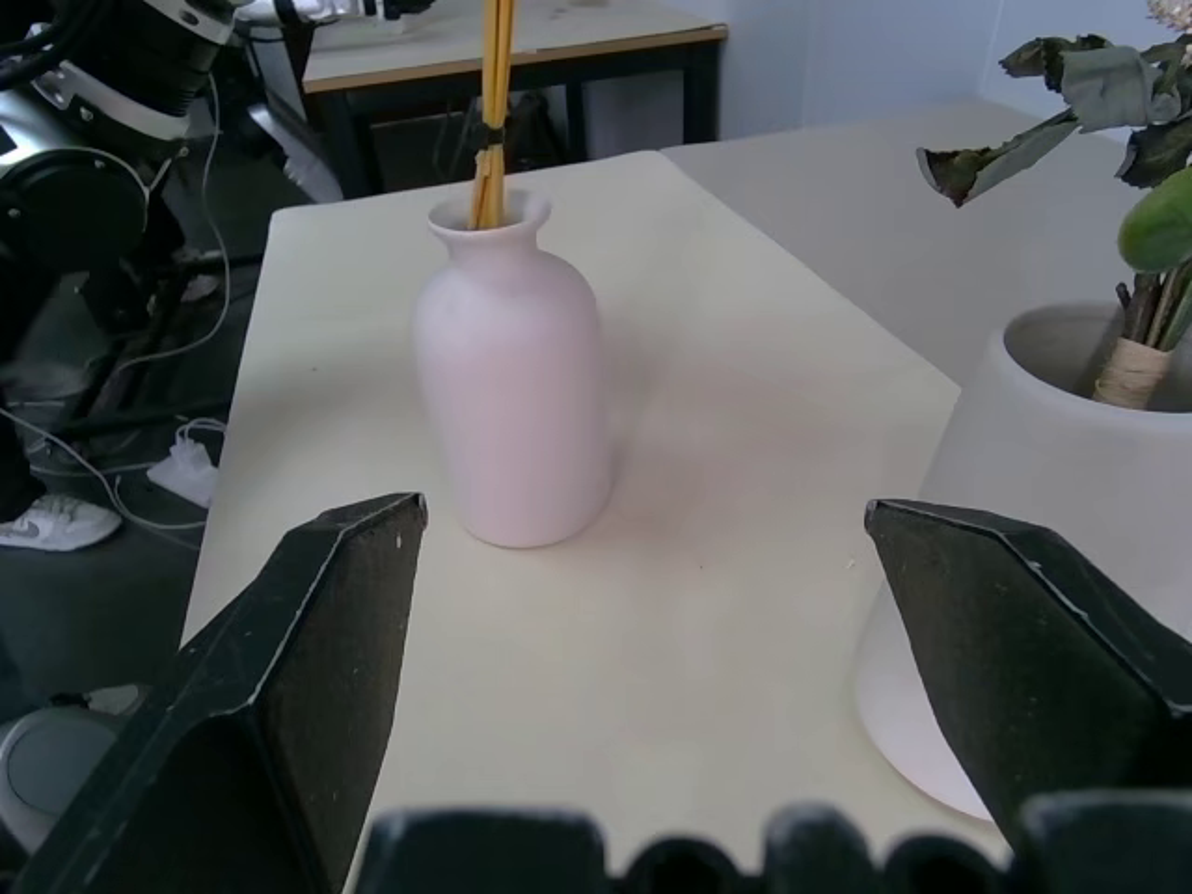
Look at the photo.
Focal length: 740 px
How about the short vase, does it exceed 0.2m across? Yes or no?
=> No
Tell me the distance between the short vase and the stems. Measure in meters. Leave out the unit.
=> 0.100
